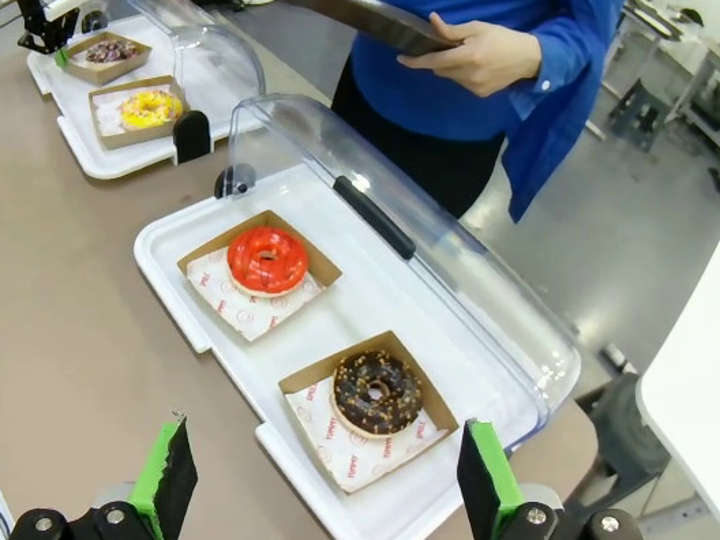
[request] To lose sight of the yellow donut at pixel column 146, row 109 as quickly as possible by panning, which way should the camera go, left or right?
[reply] right
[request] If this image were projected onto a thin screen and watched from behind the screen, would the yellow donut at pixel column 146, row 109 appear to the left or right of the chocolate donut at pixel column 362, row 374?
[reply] right
